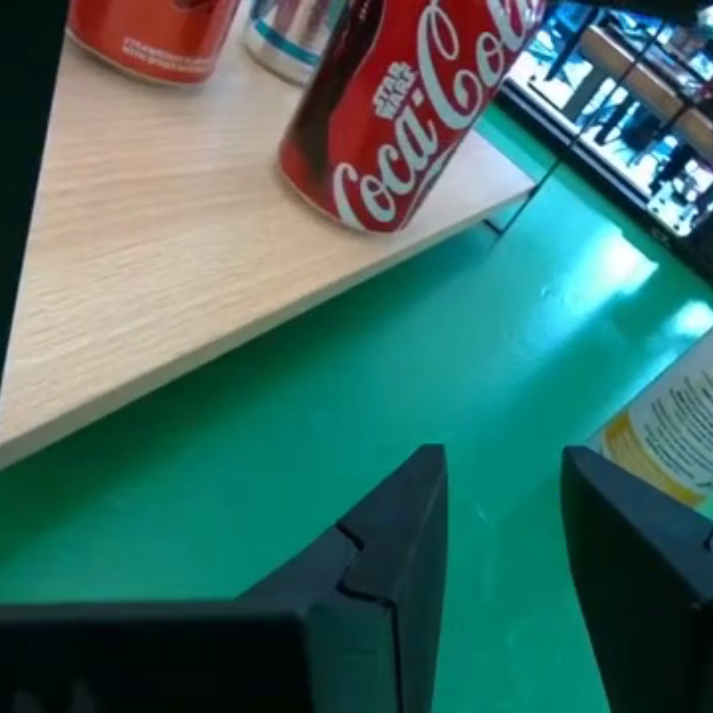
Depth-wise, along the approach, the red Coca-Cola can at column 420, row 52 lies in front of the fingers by 0.144 m.
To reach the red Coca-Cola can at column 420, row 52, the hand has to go left.
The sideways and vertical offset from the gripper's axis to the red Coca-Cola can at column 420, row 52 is 0.019 m to the left and 0.080 m up.
